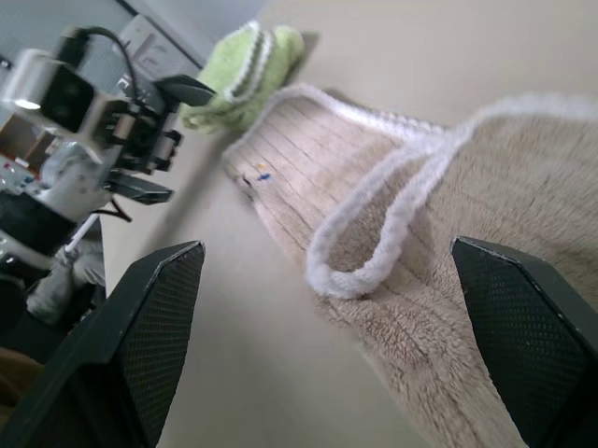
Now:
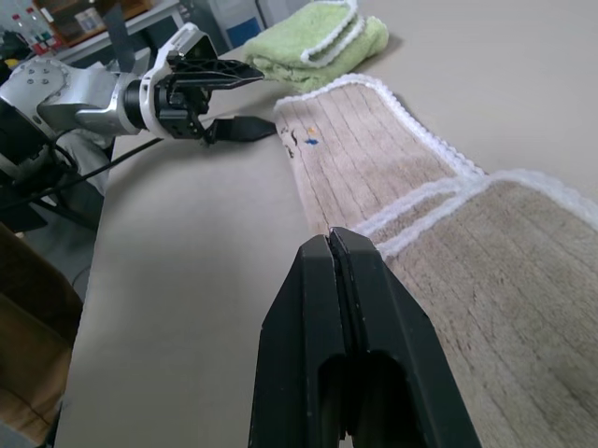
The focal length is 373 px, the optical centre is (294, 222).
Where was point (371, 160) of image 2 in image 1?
[328, 167]
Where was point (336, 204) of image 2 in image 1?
[310, 231]
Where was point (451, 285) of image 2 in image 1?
hidden
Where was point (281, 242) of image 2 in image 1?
[271, 295]
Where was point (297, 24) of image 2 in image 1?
[213, 69]
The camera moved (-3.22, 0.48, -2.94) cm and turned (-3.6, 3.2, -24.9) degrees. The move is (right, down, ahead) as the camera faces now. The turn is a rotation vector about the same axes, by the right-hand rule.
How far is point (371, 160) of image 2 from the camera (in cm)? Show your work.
In image 1: (328, 167)
Lens distortion: small
Without the rotation = (328, 167) rotated by (3.6, -3.2, 24.9) degrees = (333, 159)
Shift in x = 333 - 371 = -38 px
Pixels from centre = 333 - 294 = 39 px
Depth = (focal length * move right - pixels from centre * move ahead) / shift = (373 * (-3.22) - 39 * (-2.94)) / (-38) = (-1201.06 - (-114.66)) / (-38) = -1086.4 / (-38) = 28.6 cm
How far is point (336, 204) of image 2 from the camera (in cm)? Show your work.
In image 1: (310, 231)
Lens distortion: small
Without the rotation = (310, 231) rotated by (3.6, -3.2, 24.9) degrees = (290, 210)
Shift in x = 290 - 336 = -46 px
Pixels from centre = 290 - 294 = -4 px
Depth = (focal length * move right - pixels from centre * move ahead) / shift = (373 * (-3.22) - (-4) * (-2.94)) / (-46) = (-1201.06 - 11.76) / (-46) = -1212.82 / (-46) = 26.4 cm
